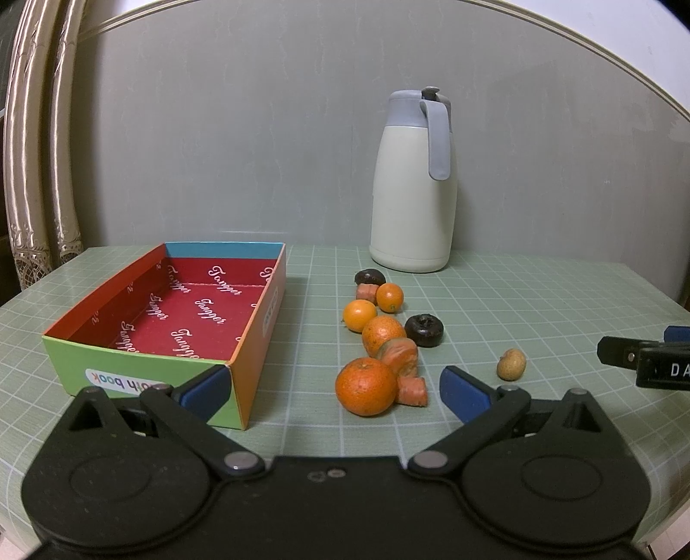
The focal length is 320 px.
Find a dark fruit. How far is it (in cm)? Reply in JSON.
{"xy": [425, 329], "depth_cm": 28.6}
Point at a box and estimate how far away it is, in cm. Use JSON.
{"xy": [188, 308], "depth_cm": 33.2}
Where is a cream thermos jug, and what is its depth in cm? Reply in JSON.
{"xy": [415, 175], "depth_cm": 40.1}
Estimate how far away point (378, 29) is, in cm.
44.0
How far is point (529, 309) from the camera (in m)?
0.367
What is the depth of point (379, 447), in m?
0.186
